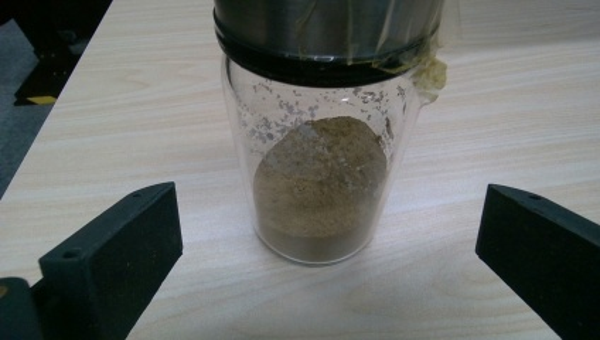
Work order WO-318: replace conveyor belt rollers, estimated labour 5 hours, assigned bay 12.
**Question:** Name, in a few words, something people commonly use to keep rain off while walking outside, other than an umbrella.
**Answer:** A hooded raincoat

**Question:** In this image, which is closer: the metal-lidded jar at column 319, row 176 or point column 429, row 165?
**Answer:** the metal-lidded jar at column 319, row 176

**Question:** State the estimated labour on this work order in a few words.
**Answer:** 5 hours

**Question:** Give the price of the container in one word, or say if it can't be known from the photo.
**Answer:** Unknown

**Question:** distance from camera to point column 439, row 174?
**Answer:** 7.6 in

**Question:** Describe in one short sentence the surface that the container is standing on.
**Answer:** It is standing on a pale tabletop with a wood-grain pattern.

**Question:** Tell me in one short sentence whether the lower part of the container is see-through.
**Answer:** Yes, the lower part of the container is see-through.

